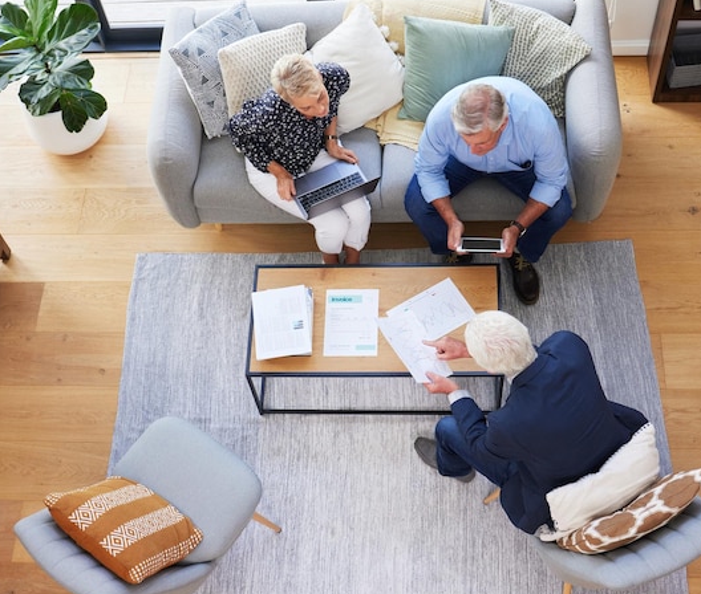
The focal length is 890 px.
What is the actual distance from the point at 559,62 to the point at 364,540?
1861mm

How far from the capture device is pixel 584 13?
335 centimetres

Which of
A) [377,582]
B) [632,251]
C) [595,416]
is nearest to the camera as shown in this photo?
[595,416]

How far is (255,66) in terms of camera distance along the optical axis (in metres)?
3.28

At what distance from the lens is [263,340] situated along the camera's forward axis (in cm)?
297

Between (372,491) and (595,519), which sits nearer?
(595,519)

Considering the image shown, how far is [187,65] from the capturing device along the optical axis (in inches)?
128

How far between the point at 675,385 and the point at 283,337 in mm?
1446

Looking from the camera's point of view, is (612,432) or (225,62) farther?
(225,62)

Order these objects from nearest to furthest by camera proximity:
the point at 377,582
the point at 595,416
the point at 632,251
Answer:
1. the point at 595,416
2. the point at 377,582
3. the point at 632,251

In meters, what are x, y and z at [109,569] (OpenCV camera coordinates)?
(-0.62, 0.70, 2.32)

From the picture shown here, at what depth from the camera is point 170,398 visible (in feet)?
11.0

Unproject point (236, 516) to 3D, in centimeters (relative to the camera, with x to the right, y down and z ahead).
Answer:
(-33, 64, 260)

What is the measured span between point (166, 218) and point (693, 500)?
2.38m

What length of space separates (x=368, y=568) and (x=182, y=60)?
191 cm

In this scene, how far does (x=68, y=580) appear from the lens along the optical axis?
7.37 feet

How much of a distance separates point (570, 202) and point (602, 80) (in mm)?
459

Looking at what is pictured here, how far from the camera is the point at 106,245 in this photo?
12.2ft

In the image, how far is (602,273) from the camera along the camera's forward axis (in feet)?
11.3

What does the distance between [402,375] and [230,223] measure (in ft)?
3.72

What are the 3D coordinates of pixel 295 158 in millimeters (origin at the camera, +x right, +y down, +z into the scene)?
(-199, -502, 3199)

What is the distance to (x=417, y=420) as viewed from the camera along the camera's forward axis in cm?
323

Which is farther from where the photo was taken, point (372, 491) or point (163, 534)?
point (372, 491)
